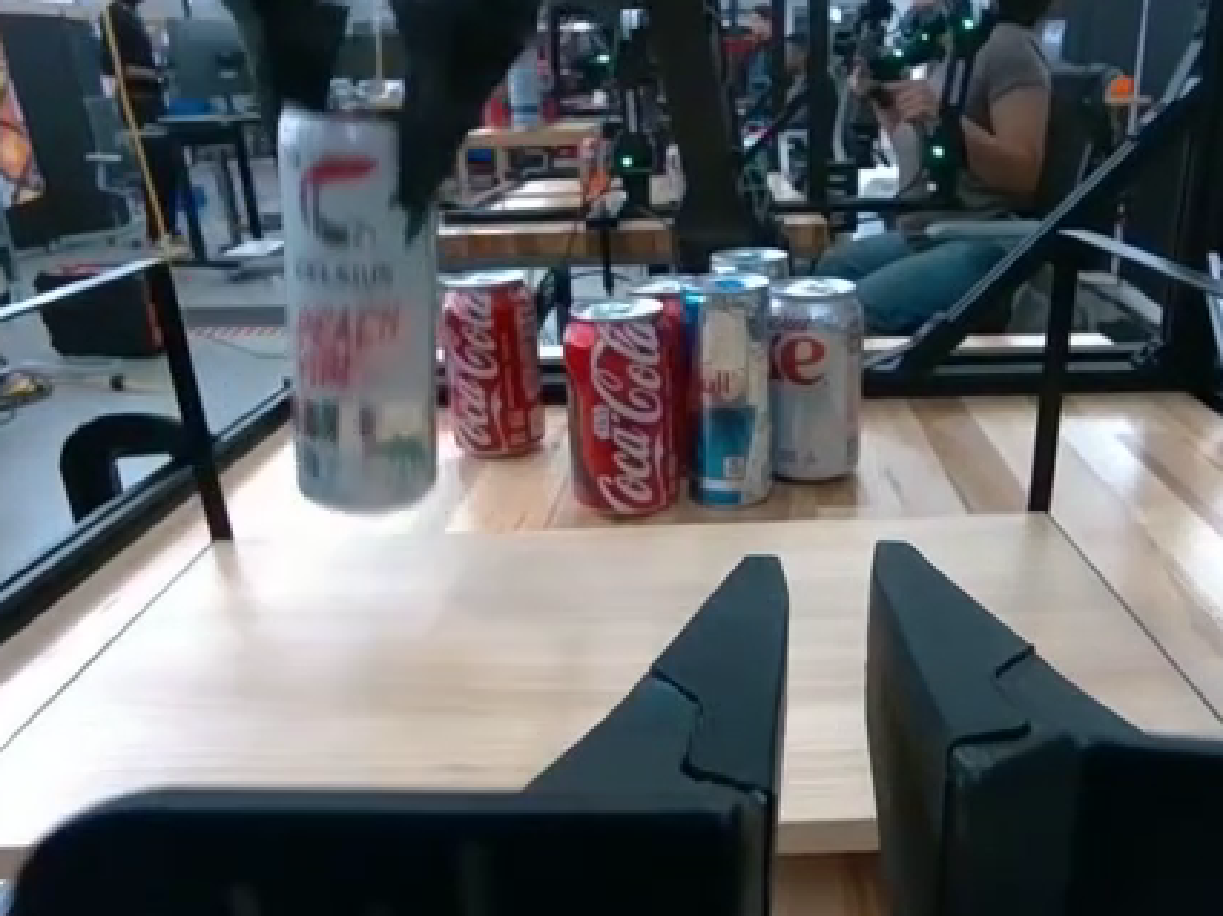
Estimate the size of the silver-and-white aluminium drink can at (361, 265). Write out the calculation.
Physical span: about 15.6 cm
Opposite edges: (353, 115), (374, 508)
Span in pixels = sqrt((374 - 353)^2 + (508 - 115)^2) = 394 px
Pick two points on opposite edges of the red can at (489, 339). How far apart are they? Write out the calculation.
Physical span: about 12.7 cm
Opposite edges: (484, 275), (499, 455)
Span in pixels = sqrt((499 - 484)^2 + (455 - 275)^2) = 181 px
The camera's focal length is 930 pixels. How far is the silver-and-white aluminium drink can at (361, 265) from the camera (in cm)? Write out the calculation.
Depth = focal length * physical span / span in pixels = 930 * 15.6 / 394 = 36.8 cm
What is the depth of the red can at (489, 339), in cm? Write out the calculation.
Depth = focal length * physical span / span in pixels = 930 * 12.7 / 181 = 65.3 cm
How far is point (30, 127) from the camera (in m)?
4.28
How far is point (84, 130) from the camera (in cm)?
441.0
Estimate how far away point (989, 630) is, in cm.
8.2
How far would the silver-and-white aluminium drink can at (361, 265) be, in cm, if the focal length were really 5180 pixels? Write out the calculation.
Depth = focal length * physical span / span in pixels = 5180 * 15.6 / 394 = 205.1 cm
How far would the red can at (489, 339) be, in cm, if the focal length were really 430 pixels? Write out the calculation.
Depth = focal length * physical span / span in pixels = 430 * 12.7 / 181 = 30.2 cm
